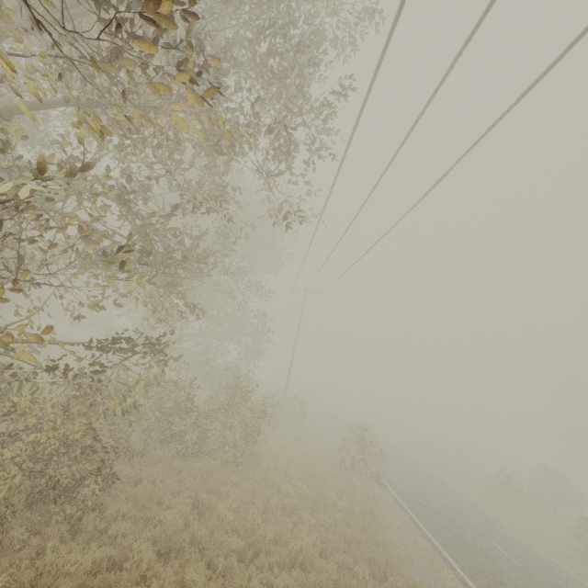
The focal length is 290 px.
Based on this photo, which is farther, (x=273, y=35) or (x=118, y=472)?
(x=118, y=472)

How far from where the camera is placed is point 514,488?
22219 millimetres

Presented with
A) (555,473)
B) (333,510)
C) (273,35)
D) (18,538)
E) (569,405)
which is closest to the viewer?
(273,35)

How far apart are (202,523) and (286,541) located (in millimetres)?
2534

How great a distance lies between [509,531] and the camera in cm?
1599

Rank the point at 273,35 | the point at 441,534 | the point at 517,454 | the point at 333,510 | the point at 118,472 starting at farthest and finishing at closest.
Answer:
the point at 517,454 → the point at 441,534 → the point at 333,510 → the point at 118,472 → the point at 273,35

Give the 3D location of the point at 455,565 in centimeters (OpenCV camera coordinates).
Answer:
(582, 980, 1062)

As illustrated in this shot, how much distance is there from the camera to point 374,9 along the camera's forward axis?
6.59 metres

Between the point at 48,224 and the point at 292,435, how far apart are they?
796 inches

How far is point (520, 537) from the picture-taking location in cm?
1580

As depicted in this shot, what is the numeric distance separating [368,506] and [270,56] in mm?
15649

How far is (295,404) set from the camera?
24484mm

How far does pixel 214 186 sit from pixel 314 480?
14.0m

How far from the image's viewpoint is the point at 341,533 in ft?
30.3

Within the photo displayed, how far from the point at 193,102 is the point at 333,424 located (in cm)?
3371

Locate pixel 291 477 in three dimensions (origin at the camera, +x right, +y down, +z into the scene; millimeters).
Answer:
(-105, 8358, 13406)

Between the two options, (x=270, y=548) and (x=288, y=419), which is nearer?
(x=270, y=548)

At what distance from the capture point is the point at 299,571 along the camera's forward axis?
24.8ft

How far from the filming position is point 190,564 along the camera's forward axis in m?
6.68

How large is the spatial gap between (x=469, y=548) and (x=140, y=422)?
47.1ft

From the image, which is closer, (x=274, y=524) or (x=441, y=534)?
(x=274, y=524)

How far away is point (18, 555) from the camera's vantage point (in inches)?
225
